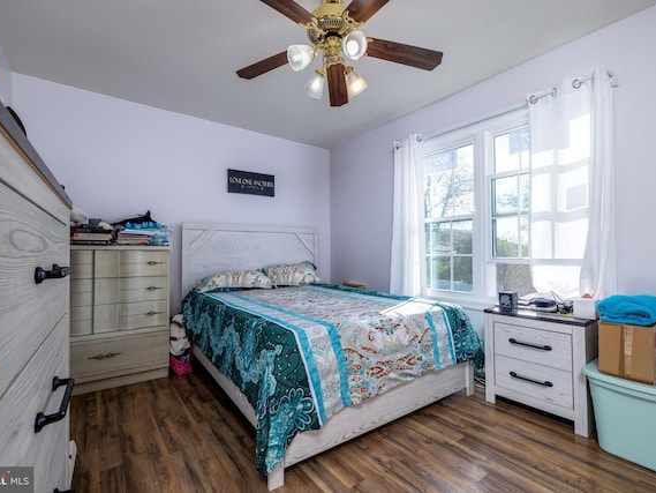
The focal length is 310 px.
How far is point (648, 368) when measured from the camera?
5.25 ft

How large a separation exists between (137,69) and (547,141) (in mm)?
3263

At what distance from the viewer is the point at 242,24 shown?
204 centimetres

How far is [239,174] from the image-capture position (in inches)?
147

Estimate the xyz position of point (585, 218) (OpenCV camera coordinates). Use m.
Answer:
(1.75, -0.19, 2.16)

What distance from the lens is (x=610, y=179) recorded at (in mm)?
2053

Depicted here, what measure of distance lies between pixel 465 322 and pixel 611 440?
0.94 meters

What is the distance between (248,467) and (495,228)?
2.58 m

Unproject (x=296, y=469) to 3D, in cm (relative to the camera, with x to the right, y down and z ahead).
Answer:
(-16, 113, 158)

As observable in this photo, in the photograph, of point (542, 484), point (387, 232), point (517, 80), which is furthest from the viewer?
point (387, 232)

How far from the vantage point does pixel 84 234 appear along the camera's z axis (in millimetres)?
2448

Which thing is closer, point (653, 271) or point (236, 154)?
point (653, 271)

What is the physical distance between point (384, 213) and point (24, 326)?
11.1 ft

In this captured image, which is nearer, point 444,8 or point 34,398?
point 34,398

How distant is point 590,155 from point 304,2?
2090mm

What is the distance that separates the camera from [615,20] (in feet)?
6.76

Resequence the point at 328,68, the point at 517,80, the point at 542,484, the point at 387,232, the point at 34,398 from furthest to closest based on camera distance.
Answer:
the point at 387,232
the point at 517,80
the point at 328,68
the point at 542,484
the point at 34,398

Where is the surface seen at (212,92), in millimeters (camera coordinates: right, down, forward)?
(-1089, -1443, 2918)

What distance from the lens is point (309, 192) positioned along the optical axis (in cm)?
441

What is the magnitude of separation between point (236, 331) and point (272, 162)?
266cm

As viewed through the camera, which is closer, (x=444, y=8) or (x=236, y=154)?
(x=444, y=8)

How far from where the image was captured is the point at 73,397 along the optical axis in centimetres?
234

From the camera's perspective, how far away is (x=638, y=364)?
1.63 metres
